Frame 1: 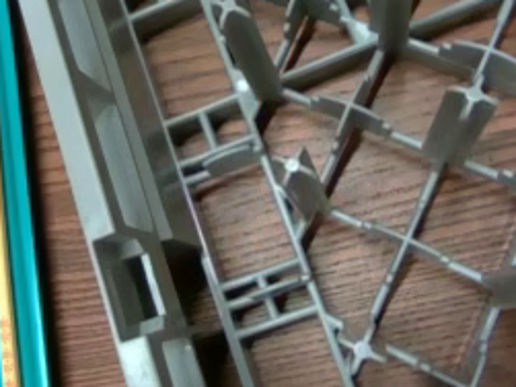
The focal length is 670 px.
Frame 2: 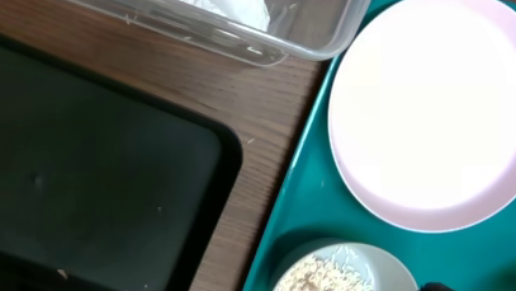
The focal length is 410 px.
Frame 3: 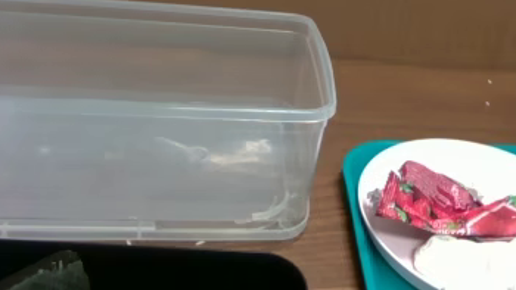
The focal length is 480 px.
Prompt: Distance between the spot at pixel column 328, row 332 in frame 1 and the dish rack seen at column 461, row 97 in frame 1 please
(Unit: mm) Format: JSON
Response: {"value_mm": 111}

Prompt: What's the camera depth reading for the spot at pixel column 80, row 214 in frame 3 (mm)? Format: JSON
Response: {"value_mm": 341}

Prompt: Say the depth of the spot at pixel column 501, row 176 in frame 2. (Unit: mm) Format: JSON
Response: {"value_mm": 360}

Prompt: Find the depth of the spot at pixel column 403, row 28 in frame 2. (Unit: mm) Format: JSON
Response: {"value_mm": 327}

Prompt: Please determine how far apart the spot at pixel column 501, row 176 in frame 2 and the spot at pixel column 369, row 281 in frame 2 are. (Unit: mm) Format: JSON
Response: {"value_mm": 141}

